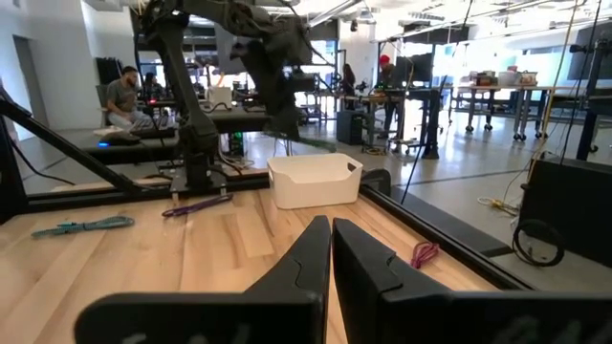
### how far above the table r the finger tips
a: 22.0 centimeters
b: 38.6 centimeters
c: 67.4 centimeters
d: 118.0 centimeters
a

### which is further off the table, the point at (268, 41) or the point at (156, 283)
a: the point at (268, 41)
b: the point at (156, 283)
a

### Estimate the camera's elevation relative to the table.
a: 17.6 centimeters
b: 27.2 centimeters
b

